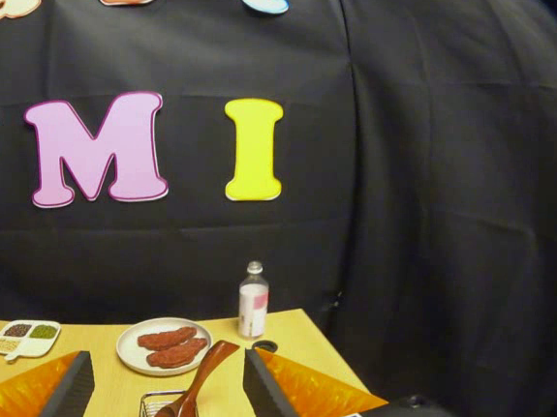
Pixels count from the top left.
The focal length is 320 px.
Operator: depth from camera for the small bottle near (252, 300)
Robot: 0.596 m.
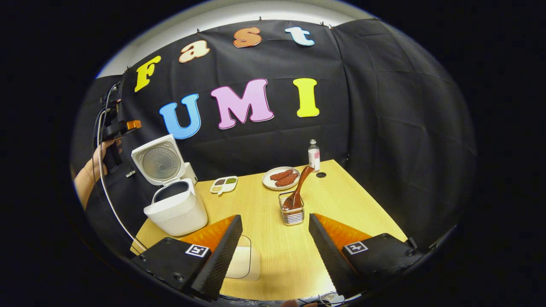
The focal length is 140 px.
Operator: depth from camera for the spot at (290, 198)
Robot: 0.445 m.
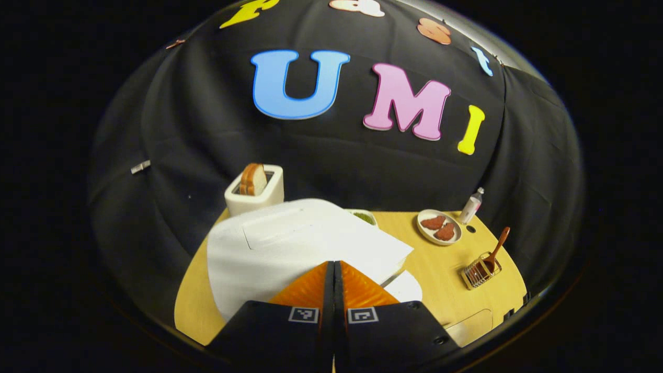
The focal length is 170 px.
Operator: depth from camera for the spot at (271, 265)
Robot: 0.156 m.
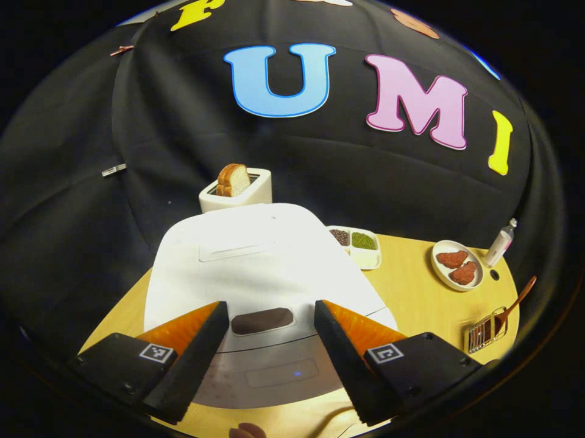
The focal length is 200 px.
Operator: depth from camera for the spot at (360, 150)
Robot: 0.482 m.
